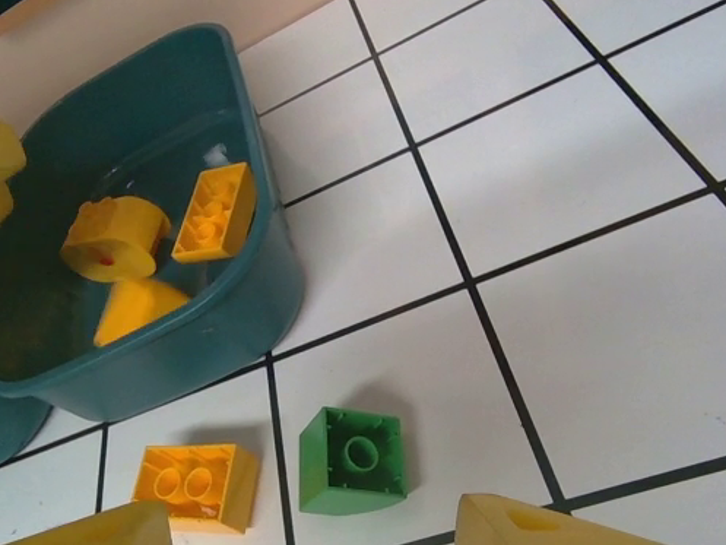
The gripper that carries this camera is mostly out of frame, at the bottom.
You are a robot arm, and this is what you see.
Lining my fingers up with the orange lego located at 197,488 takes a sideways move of 0.044 m to the left.
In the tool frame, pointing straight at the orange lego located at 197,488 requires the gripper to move down.
